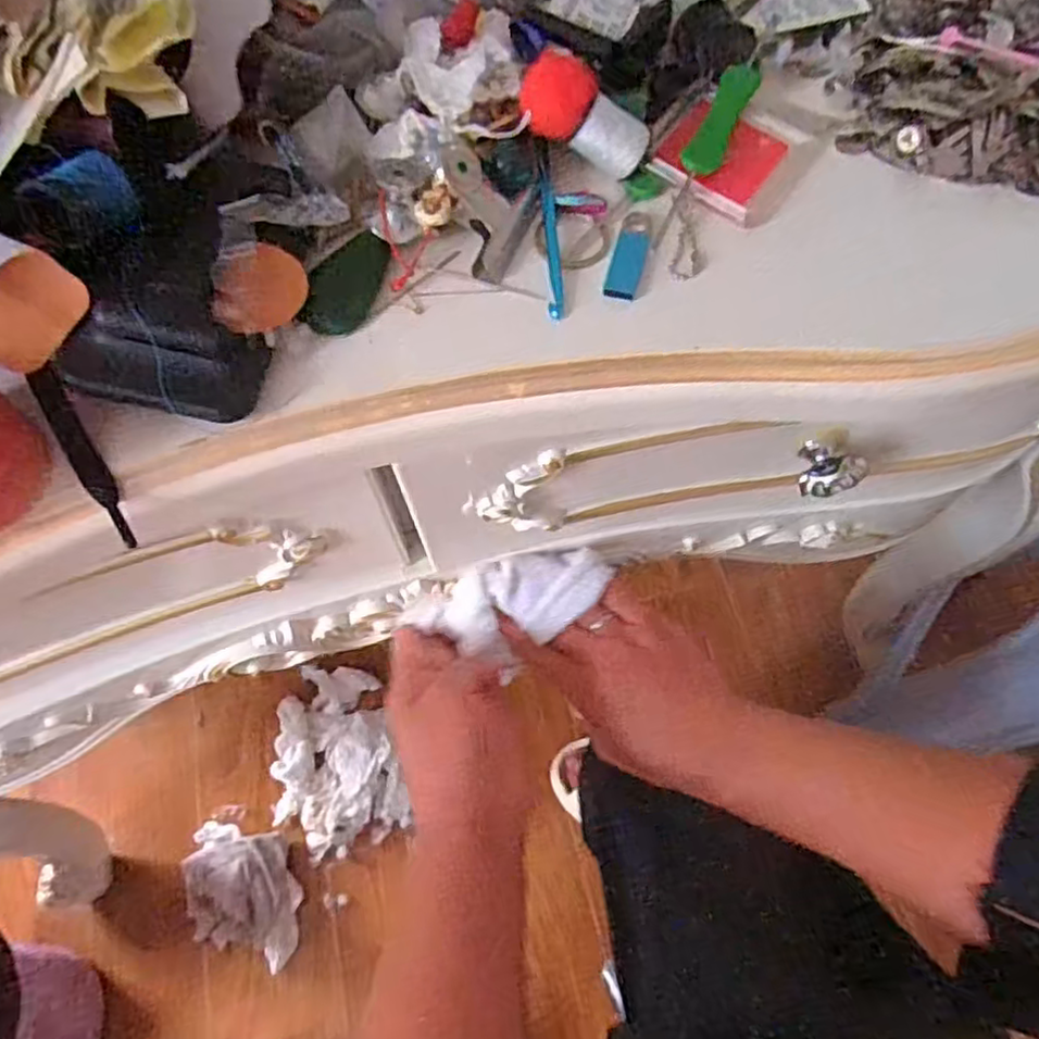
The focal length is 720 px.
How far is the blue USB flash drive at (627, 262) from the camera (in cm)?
28.6
